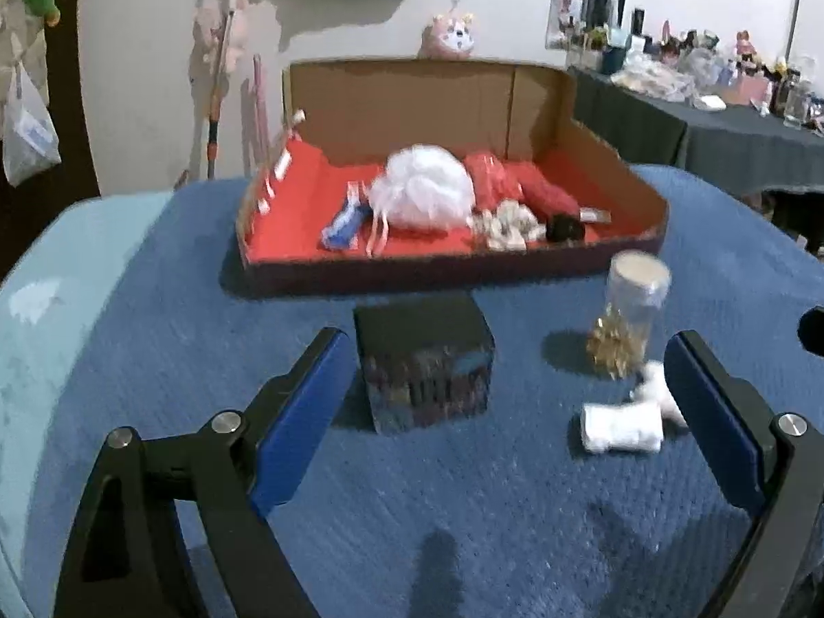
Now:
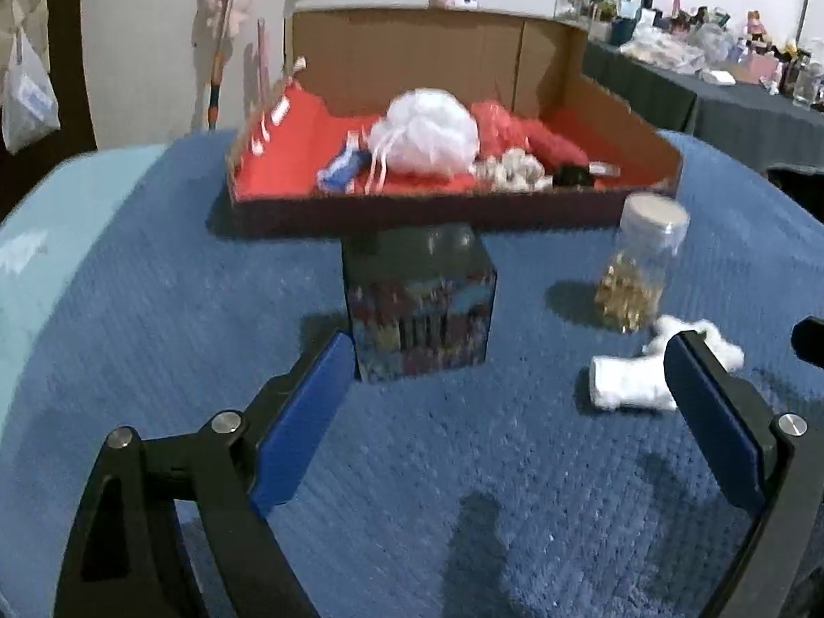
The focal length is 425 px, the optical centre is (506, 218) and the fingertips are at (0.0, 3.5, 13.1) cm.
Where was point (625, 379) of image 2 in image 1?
[613, 426]
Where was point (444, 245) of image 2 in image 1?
[447, 317]
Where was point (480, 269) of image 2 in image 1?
[479, 337]
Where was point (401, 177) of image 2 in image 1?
[402, 232]
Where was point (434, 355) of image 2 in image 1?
[440, 409]
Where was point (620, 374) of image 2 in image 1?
[608, 421]
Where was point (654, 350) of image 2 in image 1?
[640, 397]
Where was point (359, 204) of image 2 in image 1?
[363, 266]
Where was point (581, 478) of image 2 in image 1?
[574, 513]
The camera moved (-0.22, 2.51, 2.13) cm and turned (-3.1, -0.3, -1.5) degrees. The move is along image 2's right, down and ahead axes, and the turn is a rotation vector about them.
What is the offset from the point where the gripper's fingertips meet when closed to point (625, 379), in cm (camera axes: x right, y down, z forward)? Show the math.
Match in image 1: (613, 426)
Lens distortion: too large to triangulate
Estimated depth ≈ 20.1 cm
Right of the camera ≈ 6.1 cm
Down from the camera ≈ 8.3 cm
Offset = (right, down, depth) - fingertips = (6.1, 8.3, 20.1) - (0.0, 3.5, 13.1) = (6.1, 4.8, 7.0) cm
Would the fingertips close on that exact spot? no
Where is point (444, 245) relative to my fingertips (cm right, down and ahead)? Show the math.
Match in image 1: (447, 317)
Lens distortion: small
With the camera's turn undone = (447, 317) rotated by (3.1, 0.3, 1.5) degrees = (448, 291)
Parallax in y = 291 - 245 = 46 px
Pixels from centre = 291 - 218 = 73 px
Depth = (focal length · move down - pixels from centre · move ahead) / parallax = (425 · 2.51 - 73 · 2.13) / 46 = (1066.75 - 155.49) / 46 = 911.26 / 46 = 19.8 cm
Right of the camera = (x - centre x) · depth / focal length = (444 - 506) · 19.8 / 425 = -2.9 cm
Down from the camera = (y - centre y) · depth / focal length = (245 - 218) · 19.8 / 425 = 1.3 cm
Offset = (right, down, depth) - fingertips = (-2.9, 1.3, 19.8) - (0.0, 3.5, 13.1) = (-2.9, -2.2, 6.7) cm
Would the fingertips close on that exact spot? no
